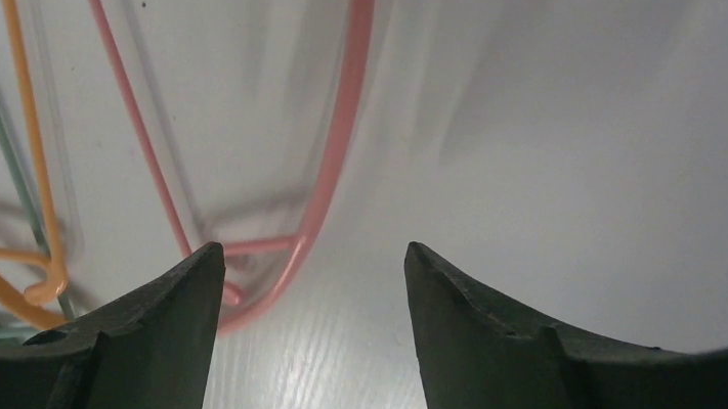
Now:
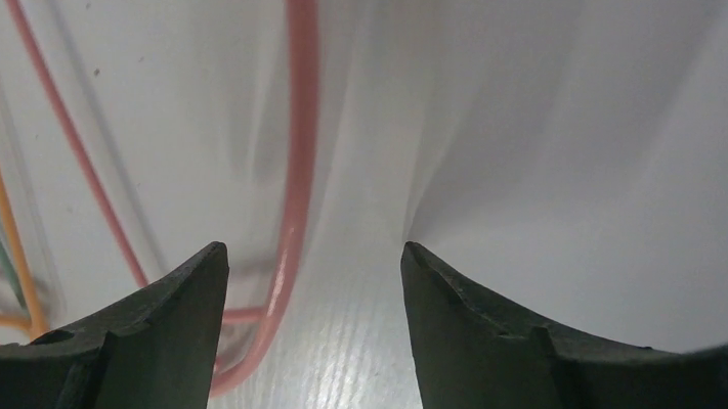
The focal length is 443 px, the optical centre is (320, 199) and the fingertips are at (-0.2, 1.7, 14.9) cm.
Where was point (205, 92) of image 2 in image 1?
[249, 26]
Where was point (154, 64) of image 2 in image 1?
out of view
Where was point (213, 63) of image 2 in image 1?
out of view
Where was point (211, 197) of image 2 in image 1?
[246, 129]
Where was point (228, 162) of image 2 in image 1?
[265, 94]
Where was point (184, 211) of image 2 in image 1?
[217, 143]
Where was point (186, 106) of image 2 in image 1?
[230, 40]
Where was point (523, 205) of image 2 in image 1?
[535, 126]
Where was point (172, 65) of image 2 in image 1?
[220, 0]
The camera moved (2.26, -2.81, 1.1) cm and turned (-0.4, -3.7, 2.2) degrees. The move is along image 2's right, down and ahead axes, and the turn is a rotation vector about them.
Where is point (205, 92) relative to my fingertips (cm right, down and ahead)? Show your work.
In image 1: (249, 26)
Lens distortion: small
With the camera's turn undone = (249, 26) rotated by (0.4, 3.7, -2.2) degrees = (271, 26)
Disparity in x = 271 - 205 = 66 px
Pixels from centre = 271 - 320 = -49 px
Depth = (focal length * move right - pixels from centre * move ahead) / disparity = (443 * 2.26 - (-49) * 1.1) / 66 = (1001.18 - (-53.9)) / 66 = 1055.08 / 66 = 16.0 cm
Right of the camera = (x - centre x) * depth / focal length = (205 - 320) * 16.0 / 443 = -4.2 cm
Down from the camera = (y - centre y) * depth / focal length = (92 - 199) * 16.0 / 443 = -3.9 cm
From the fingertips = (right, down, depth) - fingertips = (-4.2, -3.9, 16.0) - (-0.2, 1.7, 14.9) = (-4.0, -5.6, 1.1) cm
Between the fingers? no
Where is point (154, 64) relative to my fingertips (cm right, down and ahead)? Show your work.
In image 1: out of view, so can't triangulate
Depth: about 15.7 cm
Right of the camera = (x - centre x) * depth / focal length = (154 - 320) * 15.7 / 443 = -5.9 cm
Down from the camera = (y - centre y) * depth / focal length = (64 - 199) * 15.7 / 443 = -4.8 cm
From the fingertips = (right, down, depth) - fingertips = (-5.9, -4.8, 15.7) - (-0.2, 1.7, 14.9) = (-5.7, -6.5, 0.8) cm
Between the fingers? no
